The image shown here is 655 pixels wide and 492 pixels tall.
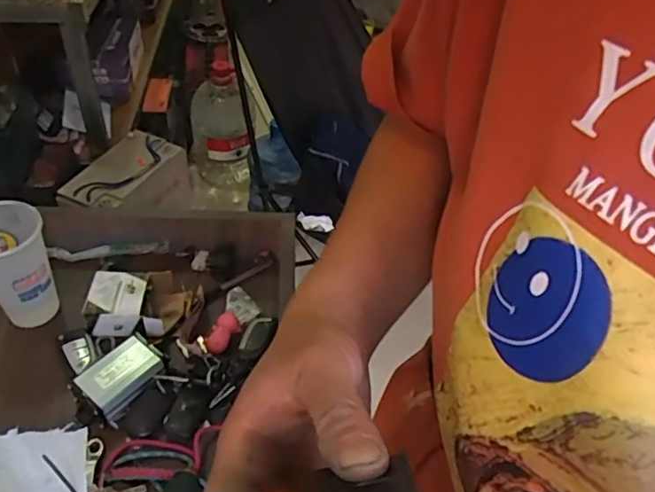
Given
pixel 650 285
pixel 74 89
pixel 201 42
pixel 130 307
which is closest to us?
pixel 650 285

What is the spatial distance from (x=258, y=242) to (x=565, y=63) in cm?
58.3

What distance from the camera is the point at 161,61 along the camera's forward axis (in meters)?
2.018

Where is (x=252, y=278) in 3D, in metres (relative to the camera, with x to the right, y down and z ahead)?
(-0.097, 0.042, 0.723)

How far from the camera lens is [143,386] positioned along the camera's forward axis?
578 millimetres

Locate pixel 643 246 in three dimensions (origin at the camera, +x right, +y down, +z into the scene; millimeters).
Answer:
(95, 0, 180)

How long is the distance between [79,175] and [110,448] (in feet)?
3.302

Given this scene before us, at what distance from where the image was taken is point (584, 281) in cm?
18.9

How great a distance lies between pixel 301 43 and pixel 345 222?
1.278 m

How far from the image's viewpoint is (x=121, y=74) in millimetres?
1702

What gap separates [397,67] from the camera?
0.351m

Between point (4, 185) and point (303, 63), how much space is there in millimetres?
833

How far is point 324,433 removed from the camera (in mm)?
206

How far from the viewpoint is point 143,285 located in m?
0.649

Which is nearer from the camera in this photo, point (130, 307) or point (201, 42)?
point (130, 307)

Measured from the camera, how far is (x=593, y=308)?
0.187 meters

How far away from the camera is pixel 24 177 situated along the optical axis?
1396 millimetres

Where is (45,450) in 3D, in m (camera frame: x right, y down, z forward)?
(-0.276, 0.201, 0.532)

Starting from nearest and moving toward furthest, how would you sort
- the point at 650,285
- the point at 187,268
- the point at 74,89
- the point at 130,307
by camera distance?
1. the point at 650,285
2. the point at 130,307
3. the point at 187,268
4. the point at 74,89

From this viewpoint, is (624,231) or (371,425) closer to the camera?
(624,231)

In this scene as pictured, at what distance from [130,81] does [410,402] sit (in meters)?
1.658

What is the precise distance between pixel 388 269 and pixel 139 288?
1.332 feet

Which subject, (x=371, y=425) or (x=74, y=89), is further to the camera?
(x=74, y=89)
